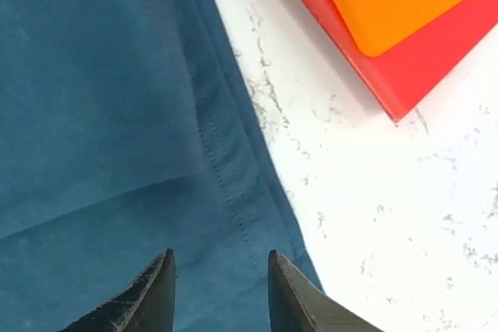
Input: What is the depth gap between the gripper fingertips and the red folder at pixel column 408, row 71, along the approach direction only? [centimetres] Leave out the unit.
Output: 8.8
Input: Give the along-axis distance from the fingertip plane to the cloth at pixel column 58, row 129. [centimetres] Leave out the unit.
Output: 6.2
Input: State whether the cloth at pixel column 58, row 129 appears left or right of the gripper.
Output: left
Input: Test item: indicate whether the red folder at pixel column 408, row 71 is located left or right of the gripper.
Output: right
